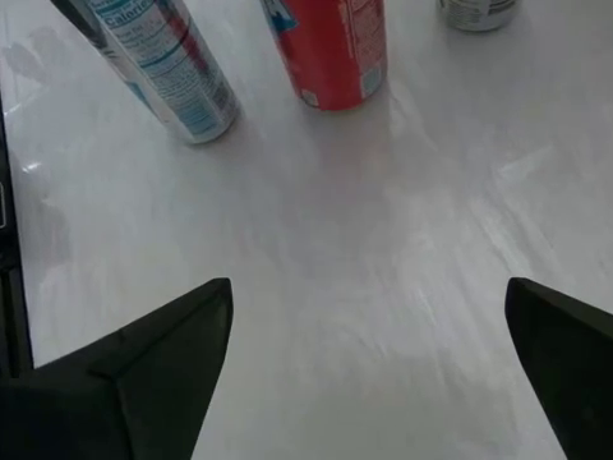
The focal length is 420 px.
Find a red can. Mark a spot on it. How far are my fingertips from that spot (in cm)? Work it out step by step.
Where the fingertips would meet: pixel (374, 301), depth ≈ 10.9 cm
Red can: pixel (328, 31), depth ≈ 21.7 cm
Forward = object depth - fingertip depth = 21.7 - 10.9 = 10.8 cm
Right of the fingertips ≈ -1.4 cm
Down from the fingertips ≈ -12.3 cm
Distance = sqrt(forward^2 + right^2 + down^2) = sqrt(10.8^2 + (-1.4)^2 + (-12.3)^2) = 16.4 cm
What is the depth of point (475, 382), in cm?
21.0
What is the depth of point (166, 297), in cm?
25.4
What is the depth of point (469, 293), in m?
0.225
